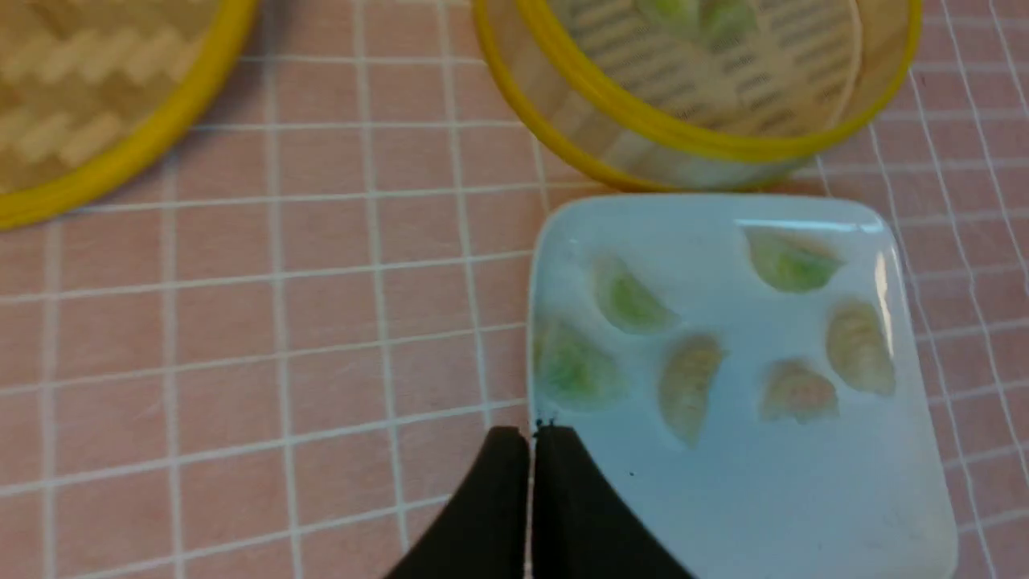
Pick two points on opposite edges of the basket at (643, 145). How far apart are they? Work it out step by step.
Physical size ≈ 21.9 cm
Opposite edges: (504, 95), (894, 95)
Apparent size = 894 − 504 = 390 px
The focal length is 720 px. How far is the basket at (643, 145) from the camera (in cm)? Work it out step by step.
Distance from the camera = focal length × physical size ÷ apparent size = 720 × 21.9 ÷ 390 = 40.4 cm
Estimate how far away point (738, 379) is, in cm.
41.0
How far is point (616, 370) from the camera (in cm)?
38.3
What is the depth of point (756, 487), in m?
0.40
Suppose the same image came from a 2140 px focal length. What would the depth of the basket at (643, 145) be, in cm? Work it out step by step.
Distance from the camera = focal length × physical size ÷ apparent size = 2140 × 21.9 ÷ 390 = 120.2 cm
